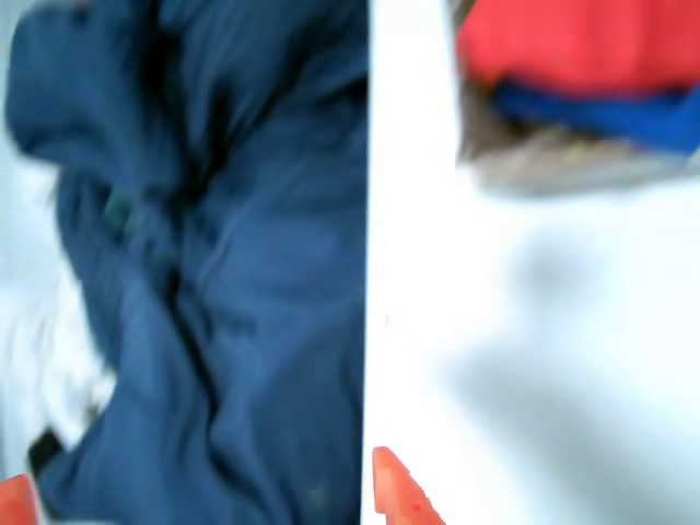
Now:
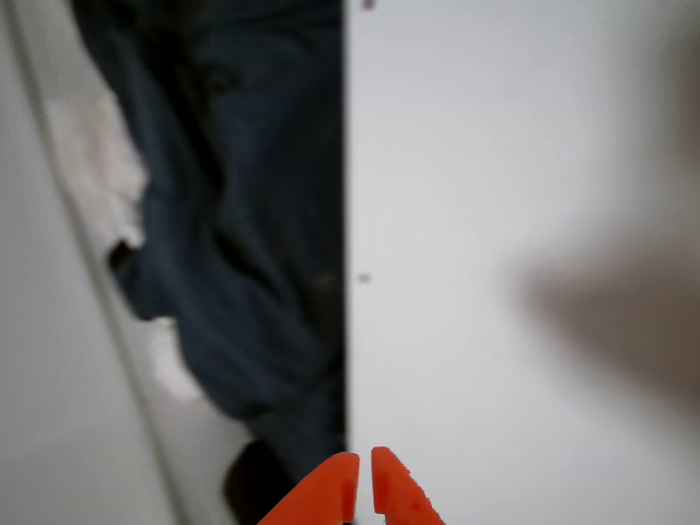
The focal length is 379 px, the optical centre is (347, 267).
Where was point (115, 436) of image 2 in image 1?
out of view
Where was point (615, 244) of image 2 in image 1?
[569, 460]
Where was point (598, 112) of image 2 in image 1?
[544, 385]
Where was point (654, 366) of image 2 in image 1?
out of view
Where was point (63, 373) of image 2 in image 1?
out of view
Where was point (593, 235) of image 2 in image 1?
[556, 454]
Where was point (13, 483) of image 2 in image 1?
out of view
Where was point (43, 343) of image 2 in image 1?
out of view
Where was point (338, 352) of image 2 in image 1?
out of view
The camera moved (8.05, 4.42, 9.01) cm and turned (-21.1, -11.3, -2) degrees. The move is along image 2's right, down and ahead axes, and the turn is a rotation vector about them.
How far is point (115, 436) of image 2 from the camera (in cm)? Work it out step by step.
Same point in image 1: out of view, so can't triangulate
Depth: about 116.1 cm
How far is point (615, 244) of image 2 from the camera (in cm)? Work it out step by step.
Same point in image 1: (569, 460)
Lens distortion: small
With the camera's turn undone = (569, 460) rotated by (21.1, 11.3, 2) degrees = (643, 329)
Disparity in y = 329 - 244 = 85 px
Pixels from centre = 329 - 267 = 62 px
Depth = (focal length * move down - pixels from centre * move ahead) / disparity = (379 * 4.42 - 62 * 9.01) / 85 = (1675.18 - 558.62) / 85 = 1116.56 / 85 = 13.1 cm
